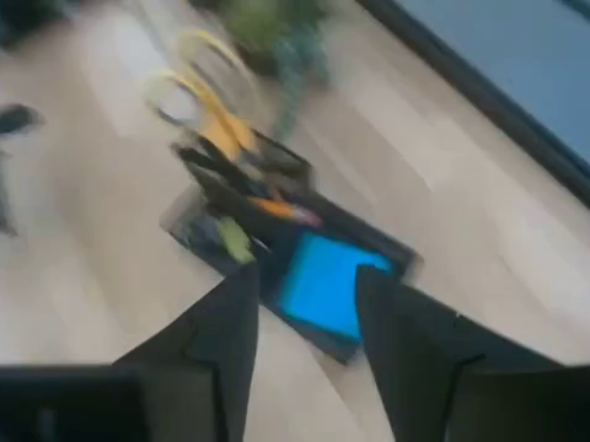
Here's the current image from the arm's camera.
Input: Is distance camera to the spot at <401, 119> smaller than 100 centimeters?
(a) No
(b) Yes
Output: b
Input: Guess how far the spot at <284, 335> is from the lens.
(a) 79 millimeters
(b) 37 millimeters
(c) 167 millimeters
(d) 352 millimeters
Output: d
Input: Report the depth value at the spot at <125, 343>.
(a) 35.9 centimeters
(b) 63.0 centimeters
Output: a
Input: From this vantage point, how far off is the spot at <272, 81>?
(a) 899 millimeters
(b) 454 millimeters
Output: b
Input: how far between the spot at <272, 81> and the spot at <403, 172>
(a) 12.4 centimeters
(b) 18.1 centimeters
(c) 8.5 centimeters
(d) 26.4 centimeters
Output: b
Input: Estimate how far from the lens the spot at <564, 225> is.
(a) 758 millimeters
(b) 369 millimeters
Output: b
